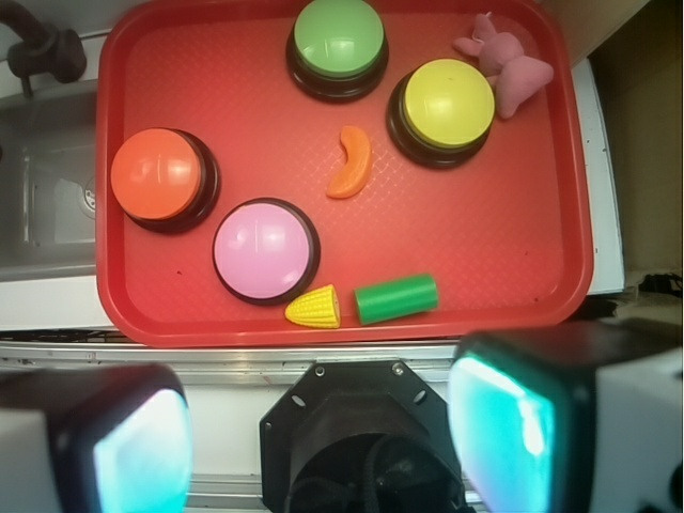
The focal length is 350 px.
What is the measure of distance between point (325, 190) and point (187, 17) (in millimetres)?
200

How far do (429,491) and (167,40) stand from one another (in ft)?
1.30

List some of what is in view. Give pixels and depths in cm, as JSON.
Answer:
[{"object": "yellow button", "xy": [448, 103], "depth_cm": 26.4}, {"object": "orange slice", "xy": [351, 161], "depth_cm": 29.0}, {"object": "tray", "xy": [534, 266], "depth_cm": 29.7}]

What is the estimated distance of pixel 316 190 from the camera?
295mm

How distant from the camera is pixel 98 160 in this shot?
0.28 metres

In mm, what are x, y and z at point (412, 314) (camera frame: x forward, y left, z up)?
(290, -72, -44)

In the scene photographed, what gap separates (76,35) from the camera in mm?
286

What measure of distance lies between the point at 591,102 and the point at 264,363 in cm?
39.1

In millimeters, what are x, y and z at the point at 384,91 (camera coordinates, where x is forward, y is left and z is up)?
(300, -51, 147)

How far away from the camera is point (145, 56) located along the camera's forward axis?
29.8 cm

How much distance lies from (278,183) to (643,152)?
0.33 meters

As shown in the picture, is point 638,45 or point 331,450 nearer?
point 331,450

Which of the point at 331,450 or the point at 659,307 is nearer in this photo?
the point at 331,450

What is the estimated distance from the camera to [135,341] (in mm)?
287

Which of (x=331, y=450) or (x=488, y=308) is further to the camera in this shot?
(x=488, y=308)

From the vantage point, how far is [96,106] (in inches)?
11.70

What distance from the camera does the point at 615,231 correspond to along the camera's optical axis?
314 millimetres

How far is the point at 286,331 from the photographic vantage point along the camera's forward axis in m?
0.28
